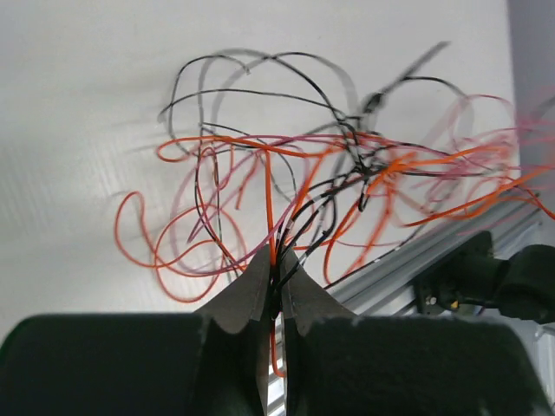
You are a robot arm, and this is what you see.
[request] Depth reading at the spot at pixel 141,66, in cm? Digits only.
[reply] 25.6
[request] farther from camera: the spot at pixel 530,326 or the spot at pixel 73,255?
[reply] spot at pixel 530,326
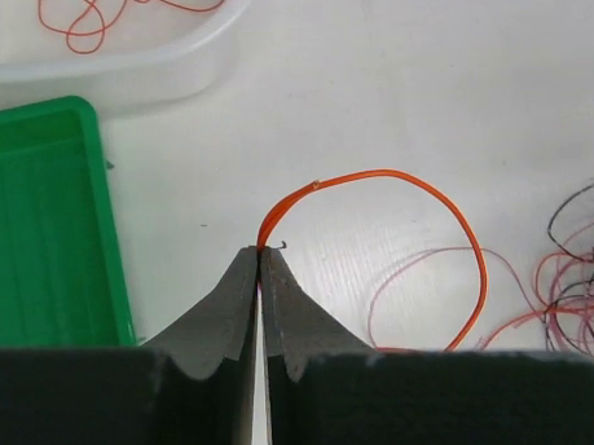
[request] Depth reading at the spot at pixel 3,91, in cm? Digits only.
[reply] 37.7
[request] farther from camera: the spot at pixel 394,264 or the spot at pixel 293,334?
[reply] spot at pixel 394,264
